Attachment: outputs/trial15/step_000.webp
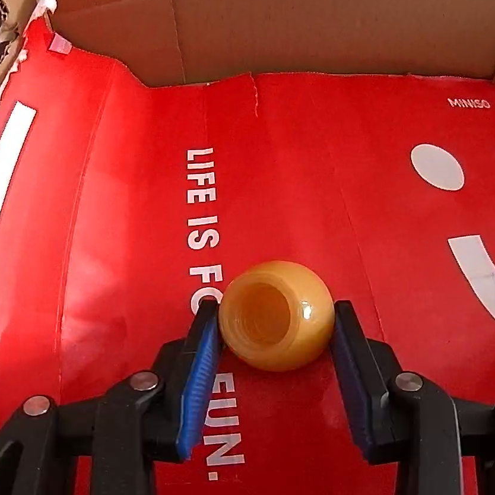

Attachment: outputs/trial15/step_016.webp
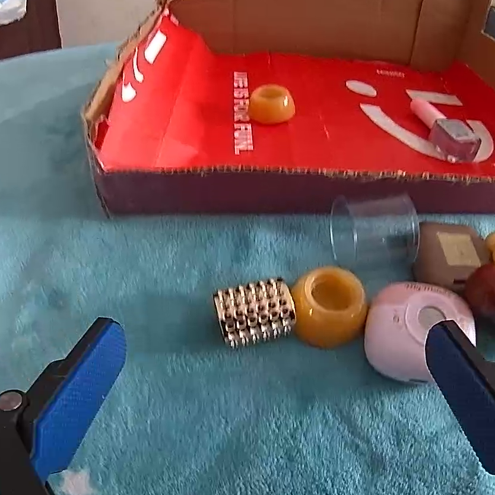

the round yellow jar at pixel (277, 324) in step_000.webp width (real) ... 0.035 m
